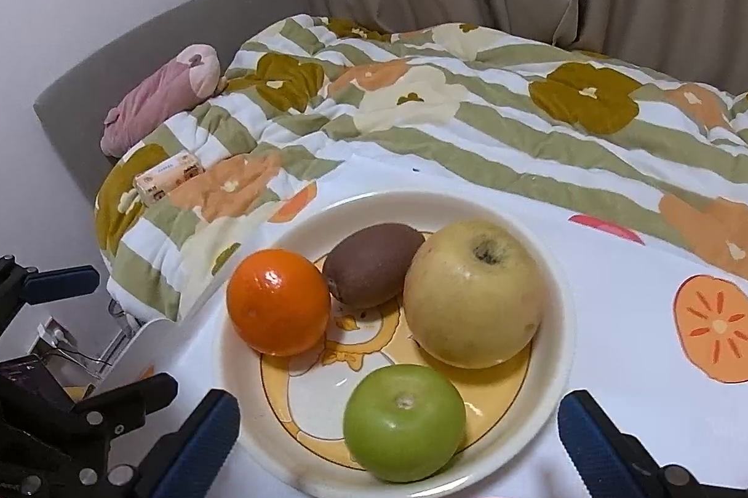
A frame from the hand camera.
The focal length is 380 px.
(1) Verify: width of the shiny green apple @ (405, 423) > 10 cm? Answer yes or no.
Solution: No.
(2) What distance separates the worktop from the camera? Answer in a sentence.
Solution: It's roughly 20.2 cm from the lens.
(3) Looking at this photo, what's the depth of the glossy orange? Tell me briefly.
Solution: Roughly 18.6 cm from the viewpoint.
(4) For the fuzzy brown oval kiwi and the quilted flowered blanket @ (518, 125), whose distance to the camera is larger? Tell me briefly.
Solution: Farther: the quilted flowered blanket
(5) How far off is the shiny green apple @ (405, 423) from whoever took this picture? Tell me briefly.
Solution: About 13.9 cm from the camera.
